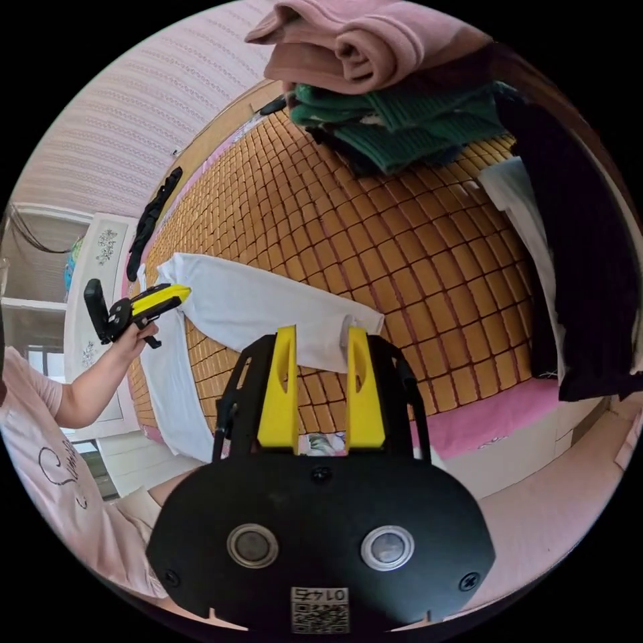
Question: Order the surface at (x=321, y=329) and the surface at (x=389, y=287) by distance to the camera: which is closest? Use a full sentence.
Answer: Between the surface at (x=321, y=329) and the surface at (x=389, y=287), the one more in the foreground is the surface at (x=389, y=287).

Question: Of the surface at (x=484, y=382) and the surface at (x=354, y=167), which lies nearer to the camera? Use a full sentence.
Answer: The nearer to the camera, of the surface at (x=484, y=382) and the surface at (x=354, y=167), is the surface at (x=484, y=382).

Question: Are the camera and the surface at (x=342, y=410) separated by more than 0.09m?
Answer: yes

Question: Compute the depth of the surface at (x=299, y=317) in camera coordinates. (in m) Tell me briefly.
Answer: The camera is separated from the surface at (x=299, y=317) by 0.241m.

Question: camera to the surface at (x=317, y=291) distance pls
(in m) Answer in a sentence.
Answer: The distance between the camera and the surface at (x=317, y=291) comes out to 0.231m.

